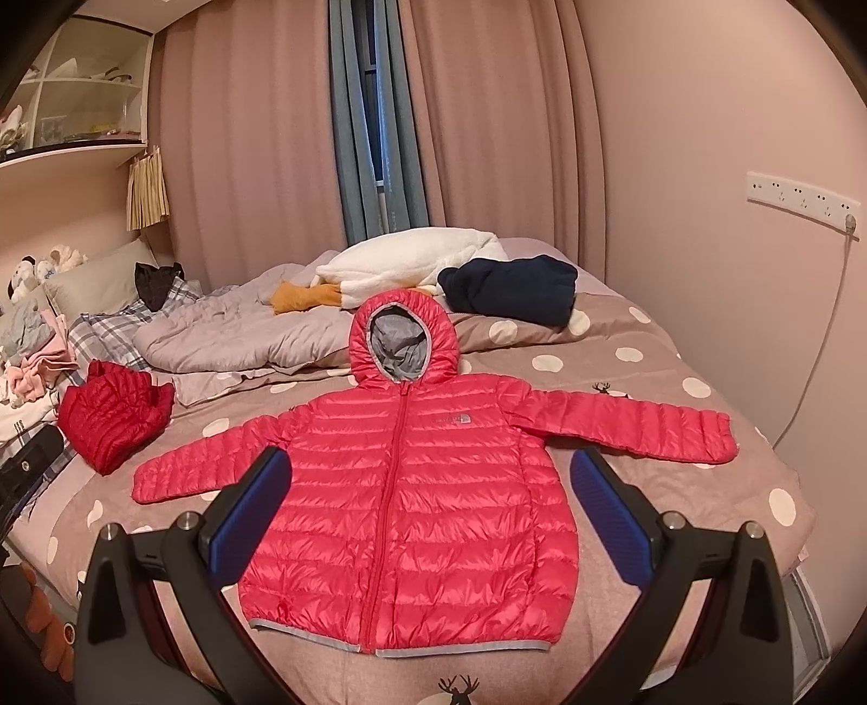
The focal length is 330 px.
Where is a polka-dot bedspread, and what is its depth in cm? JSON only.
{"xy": [609, 348], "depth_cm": 67.1}
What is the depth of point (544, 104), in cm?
110.3
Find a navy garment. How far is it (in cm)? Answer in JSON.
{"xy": [534, 289], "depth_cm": 71.8}
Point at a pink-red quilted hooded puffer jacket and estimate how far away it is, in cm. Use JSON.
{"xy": [422, 530], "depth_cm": 33.9}
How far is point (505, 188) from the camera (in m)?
1.303
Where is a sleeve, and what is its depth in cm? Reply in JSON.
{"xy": [666, 431], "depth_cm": 40.4}
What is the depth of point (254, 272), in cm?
144.8
